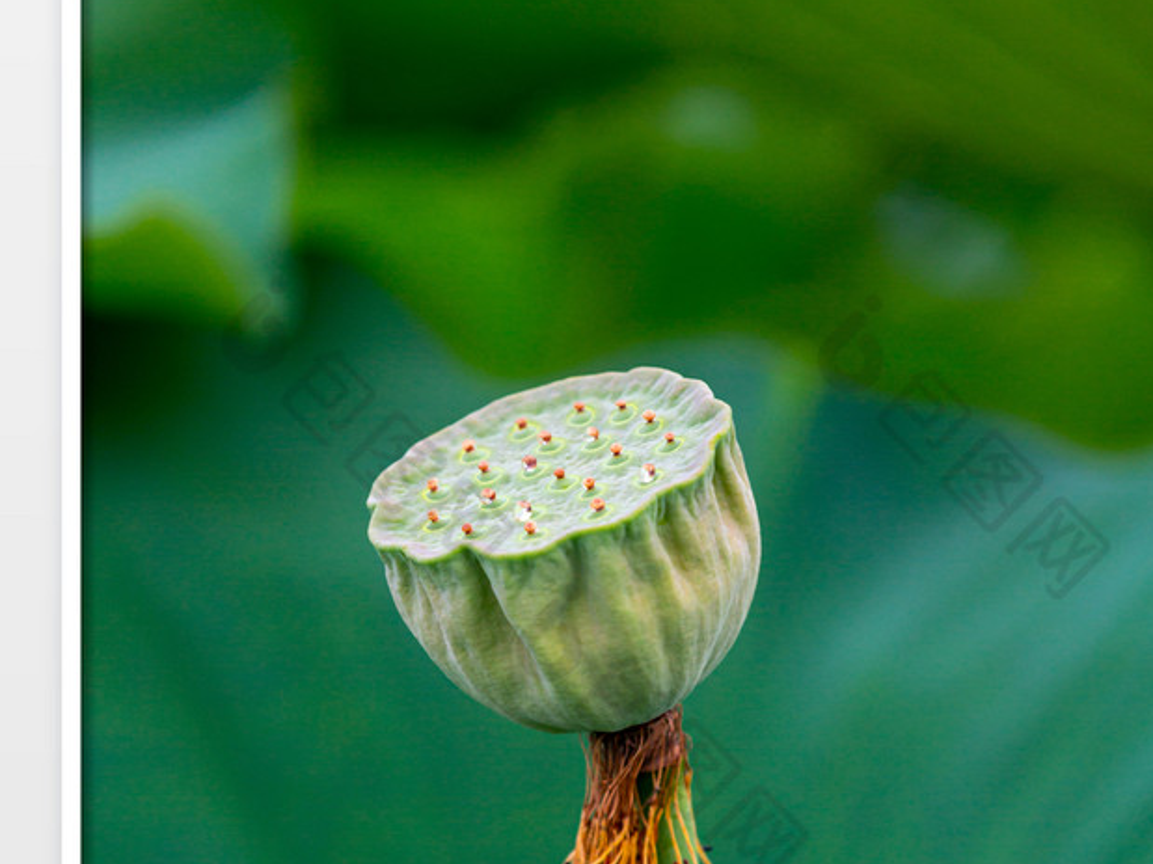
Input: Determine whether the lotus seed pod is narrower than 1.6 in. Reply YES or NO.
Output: NO
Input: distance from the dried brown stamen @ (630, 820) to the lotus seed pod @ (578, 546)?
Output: 3.3 in
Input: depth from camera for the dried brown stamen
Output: 22.6 in
